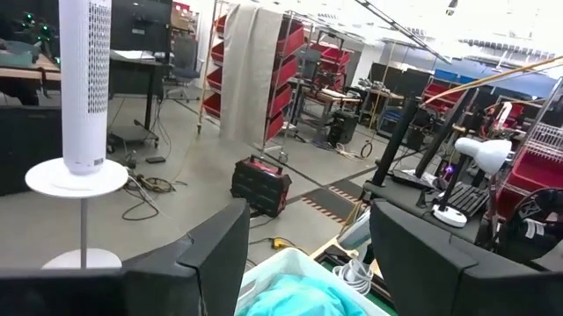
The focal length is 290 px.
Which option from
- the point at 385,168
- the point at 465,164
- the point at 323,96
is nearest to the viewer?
the point at 465,164

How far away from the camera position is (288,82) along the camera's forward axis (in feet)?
11.212

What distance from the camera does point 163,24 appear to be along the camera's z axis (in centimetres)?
289.5

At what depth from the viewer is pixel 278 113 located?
138.70 inches

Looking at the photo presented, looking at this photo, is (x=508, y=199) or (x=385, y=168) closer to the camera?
(x=385, y=168)

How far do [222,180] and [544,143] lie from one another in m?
2.845

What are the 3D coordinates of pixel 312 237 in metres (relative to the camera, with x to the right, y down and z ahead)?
(0.252, 0.673, 2.500)

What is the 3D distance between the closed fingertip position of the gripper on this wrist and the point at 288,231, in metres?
2.476

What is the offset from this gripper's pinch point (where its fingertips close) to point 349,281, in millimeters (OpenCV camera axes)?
(165, 303, 648)

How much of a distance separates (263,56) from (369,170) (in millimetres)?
2437

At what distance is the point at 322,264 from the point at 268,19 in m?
2.817

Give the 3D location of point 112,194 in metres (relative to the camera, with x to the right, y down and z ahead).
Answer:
(-1.436, 0.281, 2.366)

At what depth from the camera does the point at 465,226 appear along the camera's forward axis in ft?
3.640

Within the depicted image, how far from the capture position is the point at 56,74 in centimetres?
213.0

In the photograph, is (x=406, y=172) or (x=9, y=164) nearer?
(x=406, y=172)

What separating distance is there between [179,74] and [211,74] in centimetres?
157.6

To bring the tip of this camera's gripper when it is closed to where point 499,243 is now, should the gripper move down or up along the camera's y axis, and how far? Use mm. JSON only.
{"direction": "down", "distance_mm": 161}

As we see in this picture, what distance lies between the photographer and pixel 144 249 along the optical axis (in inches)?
75.11

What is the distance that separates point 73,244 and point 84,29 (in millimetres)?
1385

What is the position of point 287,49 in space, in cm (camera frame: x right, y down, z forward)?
(3.5, -122.9, 313.5)

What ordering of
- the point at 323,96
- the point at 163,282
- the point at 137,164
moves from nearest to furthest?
the point at 163,282
the point at 137,164
the point at 323,96

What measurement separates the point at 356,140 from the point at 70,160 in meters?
5.177

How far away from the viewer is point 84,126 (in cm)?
122.9

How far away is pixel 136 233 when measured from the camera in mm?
2021

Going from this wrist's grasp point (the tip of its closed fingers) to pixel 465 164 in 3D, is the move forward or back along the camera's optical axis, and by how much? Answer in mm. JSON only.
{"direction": "forward", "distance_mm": 943}

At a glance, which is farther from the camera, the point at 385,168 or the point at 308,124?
the point at 308,124

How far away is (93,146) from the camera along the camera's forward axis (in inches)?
50.84
